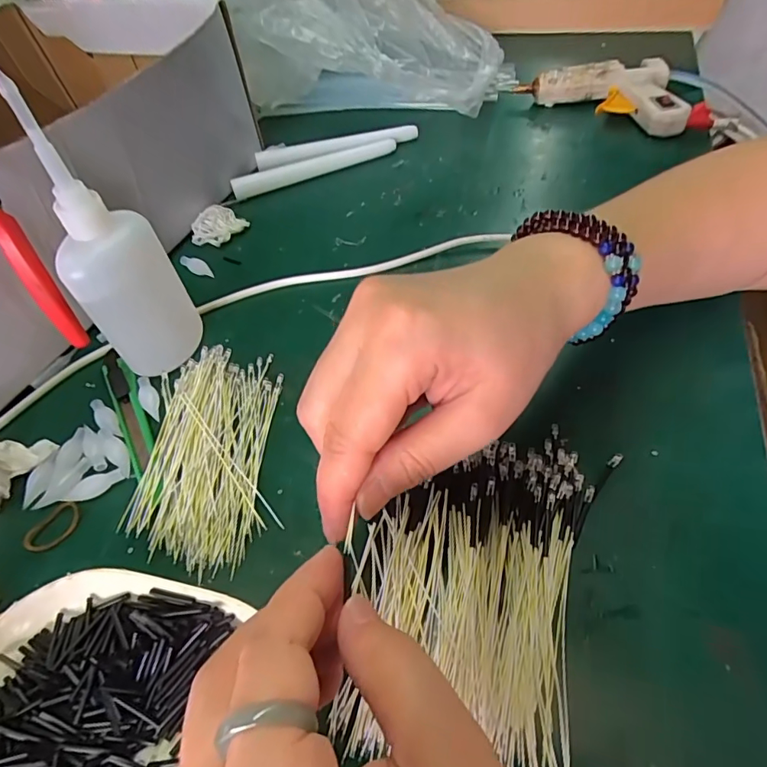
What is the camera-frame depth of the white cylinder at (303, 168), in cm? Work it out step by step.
Opposite edges: (232, 191), (396, 142)
Actual size across the line of sight ≈ 15.3 cm
Size in pixels = √((396 − 232)² + (191 − 142)²) = 171 px
Focal length ≈ 480 px
Distance = focal length × actual size ÷ size in pixels = 480 × 15.3 ÷ 171 = 42.9 cm
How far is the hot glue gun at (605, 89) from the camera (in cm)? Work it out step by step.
Opposite edges: (536, 76), (714, 124)
Actual size across the line of sight ≈ 17.3 cm
Size in pixels = √((714 − 536)² + (124 − 76)²) = 184 px
Distance = focal length × actual size ÷ size in pixels = 480 × 17.3 ÷ 184 = 45.1 cm
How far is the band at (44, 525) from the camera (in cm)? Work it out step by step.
Opposite edges: (26, 550), (78, 505)
Actual size across the line of sight ≈ 3.4 cm
Size in pixels = √((78 − 26)² + (550 − 505)²) = 69 px
Distance = focal length × actual size ÷ size in pixels = 480 × 3.4 ÷ 69 = 23.7 cm
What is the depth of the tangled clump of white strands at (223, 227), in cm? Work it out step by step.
Opposite edges: (191, 226), (249, 226)
Actual size across the line of sight ≈ 4.7 cm
Size in pixels = 249 − 191 = 58 px
Distance = focal length × actual size ÷ size in pixels = 480 × 4.7 ÷ 58 = 38.9 cm
